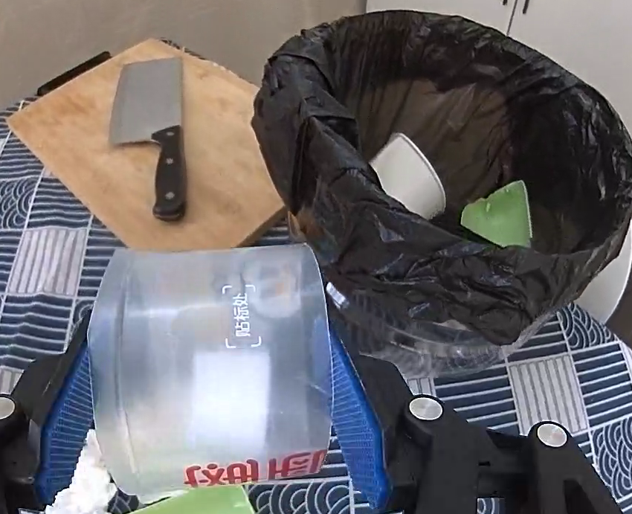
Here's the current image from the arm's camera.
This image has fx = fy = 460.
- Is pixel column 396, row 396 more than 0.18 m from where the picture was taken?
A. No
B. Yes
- A. No
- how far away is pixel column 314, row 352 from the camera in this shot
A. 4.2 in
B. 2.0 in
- A. 4.2 in
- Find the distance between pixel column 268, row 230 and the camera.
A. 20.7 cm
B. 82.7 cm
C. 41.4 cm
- C. 41.4 cm
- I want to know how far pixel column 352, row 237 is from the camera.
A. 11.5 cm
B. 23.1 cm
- B. 23.1 cm
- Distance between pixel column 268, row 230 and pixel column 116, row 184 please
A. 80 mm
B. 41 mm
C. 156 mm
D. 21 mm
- C. 156 mm
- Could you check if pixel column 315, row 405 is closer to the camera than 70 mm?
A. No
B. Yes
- A. No
